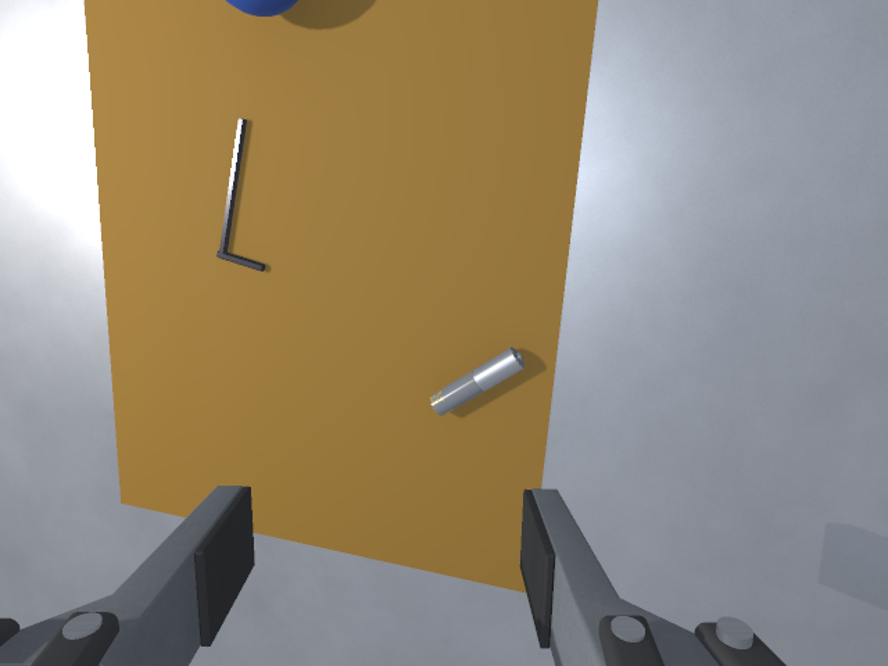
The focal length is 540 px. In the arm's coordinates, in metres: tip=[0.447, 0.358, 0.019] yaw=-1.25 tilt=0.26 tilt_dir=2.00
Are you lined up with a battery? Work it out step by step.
Battery: at (477, 382)
Going straight down, the gripper lands at: (478, 382)
Offset right in the image ~ 0.000 m
Offset up in the image ~ 0.000 m
Image right, in the arm's axes = (cos(yaw), sin(yaw)) = (cos(-1.25), sin(-1.25)) = (0.315, -0.949)
Image up, in the arm's axes = (-sin(yaw), cos(yaw)) = (0.949, 0.315)
Move = offset right * image right + offset up * image up = 0.000 * (0.315, -0.949) + 0.000 * (0.949, 0.315) = (0.000, 0.000) m
Goal = tip + move = (0.447, 0.358) + (0.000, 0.000) = (0.447, 0.358) m
Length of the move = sqrt(0.000**2 + 0.000**2) = 0.000 m
Lined up (within 0.02 m)? 0.000 < 0.02, so yes
